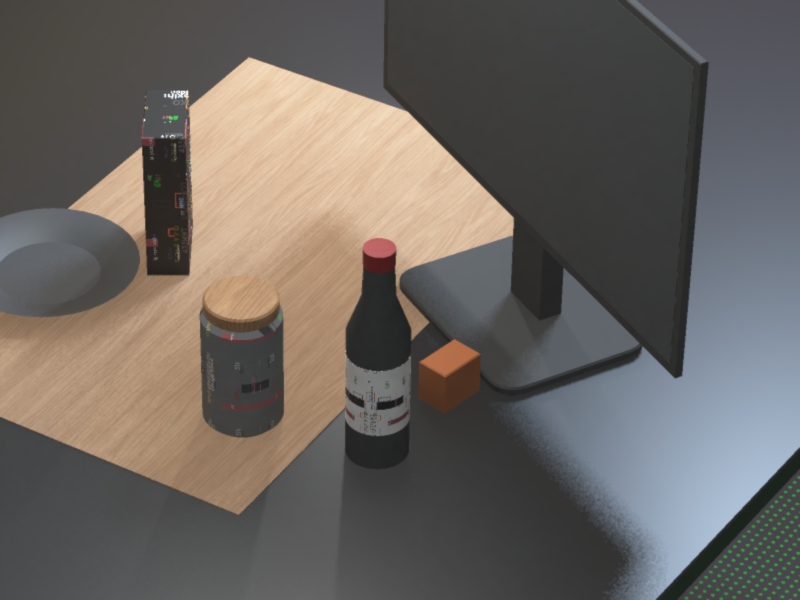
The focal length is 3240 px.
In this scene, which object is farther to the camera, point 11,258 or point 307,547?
point 11,258

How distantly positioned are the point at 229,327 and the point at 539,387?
32.6cm

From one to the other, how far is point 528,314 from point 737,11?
0.639 meters

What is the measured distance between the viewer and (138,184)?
11.023 ft

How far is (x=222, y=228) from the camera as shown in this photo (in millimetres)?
3299

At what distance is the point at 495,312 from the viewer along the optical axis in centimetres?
317.5

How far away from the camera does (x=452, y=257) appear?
10.655 feet

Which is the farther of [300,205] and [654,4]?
[654,4]

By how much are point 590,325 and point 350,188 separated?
13.37 inches

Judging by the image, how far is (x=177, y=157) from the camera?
10.325 feet

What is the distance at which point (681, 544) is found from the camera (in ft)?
9.579

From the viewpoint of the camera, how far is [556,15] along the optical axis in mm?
2932

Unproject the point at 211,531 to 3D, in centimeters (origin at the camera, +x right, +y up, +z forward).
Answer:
(-17.0, -20.9, 292.5)

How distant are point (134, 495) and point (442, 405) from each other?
30.9 centimetres

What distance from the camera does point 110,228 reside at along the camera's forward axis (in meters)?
3.268

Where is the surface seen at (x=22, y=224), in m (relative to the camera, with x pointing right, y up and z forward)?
(-0.381, 0.076, 3.276)

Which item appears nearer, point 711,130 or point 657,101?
point 657,101
